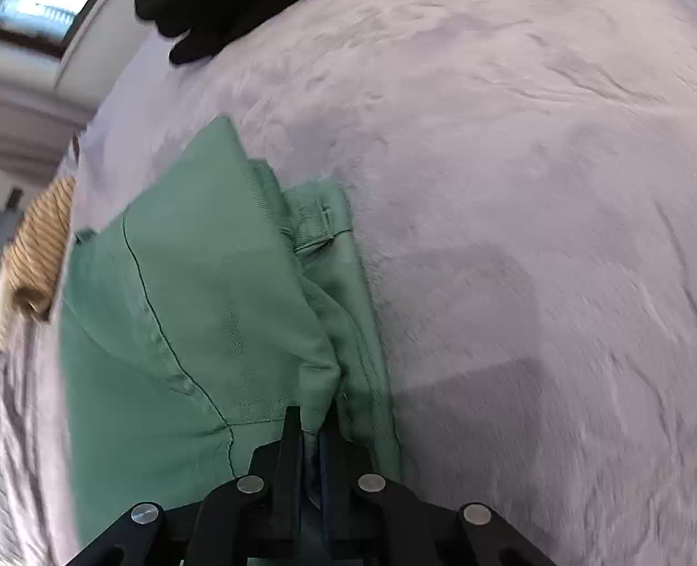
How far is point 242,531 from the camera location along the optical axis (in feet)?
0.177

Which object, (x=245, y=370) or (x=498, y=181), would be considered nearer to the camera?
(x=498, y=181)

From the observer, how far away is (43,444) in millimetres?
516

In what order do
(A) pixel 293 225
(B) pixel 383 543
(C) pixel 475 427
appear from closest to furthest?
(B) pixel 383 543
(C) pixel 475 427
(A) pixel 293 225

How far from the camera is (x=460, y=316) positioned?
89mm

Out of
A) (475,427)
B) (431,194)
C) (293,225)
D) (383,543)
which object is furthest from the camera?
(293,225)

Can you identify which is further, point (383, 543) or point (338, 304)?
point (338, 304)

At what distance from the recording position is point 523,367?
7.6 cm

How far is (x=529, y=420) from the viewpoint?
0.072 m

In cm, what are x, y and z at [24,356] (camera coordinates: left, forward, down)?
(101.6, 70.2, 19.4)

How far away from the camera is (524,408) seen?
7.3 centimetres

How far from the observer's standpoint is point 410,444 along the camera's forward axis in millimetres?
91

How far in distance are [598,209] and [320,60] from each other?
15.2 cm

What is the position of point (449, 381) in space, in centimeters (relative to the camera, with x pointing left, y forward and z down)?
(-2.8, 8.7, 2.6)

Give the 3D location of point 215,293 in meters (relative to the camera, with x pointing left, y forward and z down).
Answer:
(0.048, 0.119, 0.003)

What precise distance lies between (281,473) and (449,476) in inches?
1.79

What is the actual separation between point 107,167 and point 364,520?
0.614 meters

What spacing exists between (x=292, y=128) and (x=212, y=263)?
0.077 meters

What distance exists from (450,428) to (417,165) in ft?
0.262

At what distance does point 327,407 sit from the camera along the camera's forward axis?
97 millimetres

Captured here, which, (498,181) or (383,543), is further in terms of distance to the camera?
(498,181)

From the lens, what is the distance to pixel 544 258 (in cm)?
7.9

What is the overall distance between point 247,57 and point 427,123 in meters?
0.195
